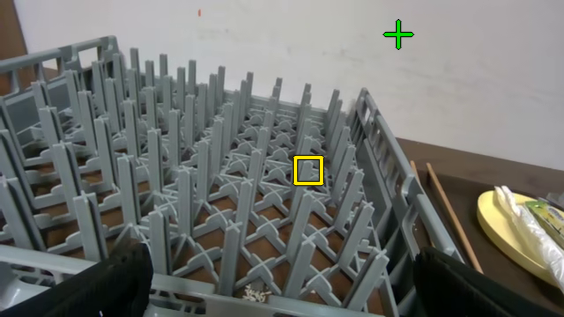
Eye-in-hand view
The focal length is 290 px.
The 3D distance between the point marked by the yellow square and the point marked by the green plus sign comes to 15.1 inches.
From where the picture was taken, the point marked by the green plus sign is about 20.7 inches away.
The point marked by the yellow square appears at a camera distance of 11.5 inches.
